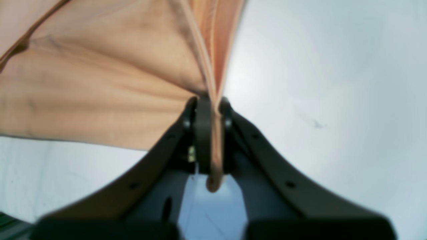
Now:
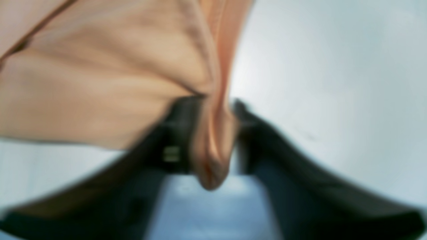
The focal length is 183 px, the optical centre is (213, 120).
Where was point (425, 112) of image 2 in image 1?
out of view
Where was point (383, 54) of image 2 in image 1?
[391, 37]
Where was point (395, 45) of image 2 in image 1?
[404, 28]
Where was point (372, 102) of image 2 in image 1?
[381, 88]
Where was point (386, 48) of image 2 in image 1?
[394, 31]
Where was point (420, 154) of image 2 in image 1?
out of view
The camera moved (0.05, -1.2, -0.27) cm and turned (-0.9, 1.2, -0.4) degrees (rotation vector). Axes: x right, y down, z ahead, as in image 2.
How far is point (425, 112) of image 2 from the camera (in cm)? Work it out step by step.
Match in image 1: out of view, so can't triangulate
Estimated depth ≈ 14.2 cm
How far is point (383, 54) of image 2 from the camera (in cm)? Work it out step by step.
Match in image 1: (391, 37)
Lens distortion: small
With the camera's turn undone = (391, 37) rotated by (0.9, -1.2, 0.4) degrees = (385, 36)
Disparity in y = 36 - 54 = -18 px
Pixels from centre = 36 - 120 = -84 px
Depth = (focal length · move down - pixels from centre · move ahead) / disparity = (183 · (-1.2) - (-84) · (-0.27)) / (-18) = (-219.6 - 22.68) / (-18) = -242.28 / (-18) = 13.5 cm
